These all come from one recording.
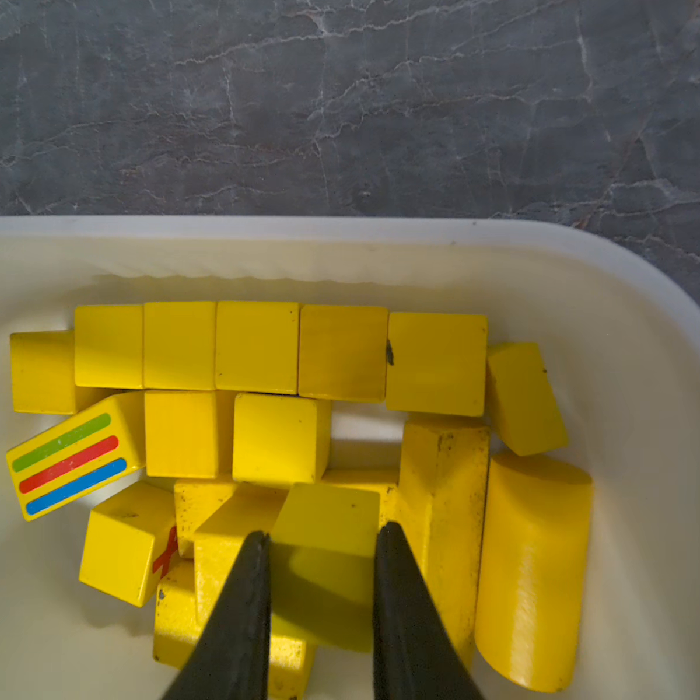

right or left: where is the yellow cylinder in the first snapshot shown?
right
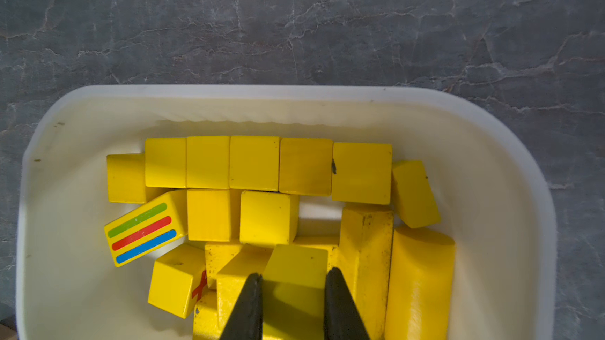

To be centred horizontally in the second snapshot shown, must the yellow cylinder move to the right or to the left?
left
